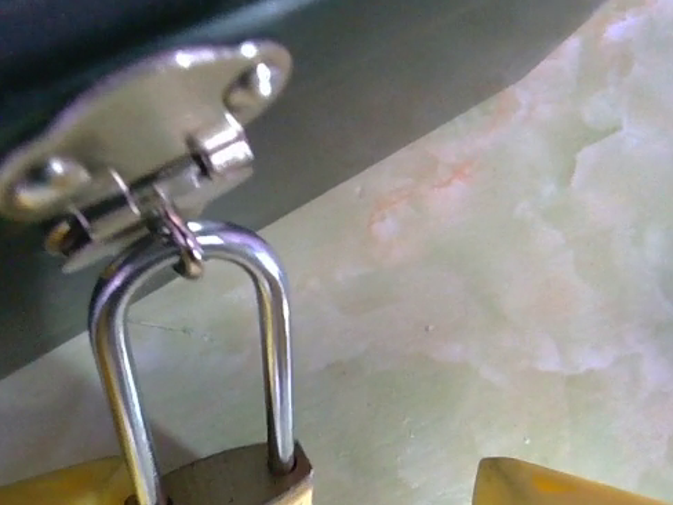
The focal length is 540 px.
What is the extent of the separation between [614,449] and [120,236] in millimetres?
129

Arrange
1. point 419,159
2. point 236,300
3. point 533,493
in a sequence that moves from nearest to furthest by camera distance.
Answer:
point 533,493 → point 236,300 → point 419,159

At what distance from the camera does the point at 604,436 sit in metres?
0.132

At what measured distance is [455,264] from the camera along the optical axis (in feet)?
0.432

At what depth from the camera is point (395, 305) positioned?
4.90 inches

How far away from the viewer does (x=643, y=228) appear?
15.1cm

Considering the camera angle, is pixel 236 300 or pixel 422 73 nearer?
pixel 422 73

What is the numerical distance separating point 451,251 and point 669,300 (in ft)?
0.209

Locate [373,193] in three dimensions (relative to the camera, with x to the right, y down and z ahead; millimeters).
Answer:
(8, -14, 130)

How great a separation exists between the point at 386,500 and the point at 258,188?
2.88 inches

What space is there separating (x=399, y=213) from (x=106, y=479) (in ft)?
0.278

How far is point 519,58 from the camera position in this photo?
0.386ft

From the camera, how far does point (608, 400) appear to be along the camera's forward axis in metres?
0.135

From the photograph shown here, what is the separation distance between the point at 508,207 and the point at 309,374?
6.6 centimetres

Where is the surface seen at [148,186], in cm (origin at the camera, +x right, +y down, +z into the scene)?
(-1.5, -0.5, 4.4)

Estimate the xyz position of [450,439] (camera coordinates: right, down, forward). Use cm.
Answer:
(2.5, 4.2, 12.0)

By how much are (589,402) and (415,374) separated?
46mm

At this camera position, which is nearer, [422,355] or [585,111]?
[422,355]

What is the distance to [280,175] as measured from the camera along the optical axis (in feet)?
0.273

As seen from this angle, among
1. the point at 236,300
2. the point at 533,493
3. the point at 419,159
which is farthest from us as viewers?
the point at 419,159

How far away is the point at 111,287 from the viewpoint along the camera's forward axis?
55mm

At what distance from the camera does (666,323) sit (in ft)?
0.477
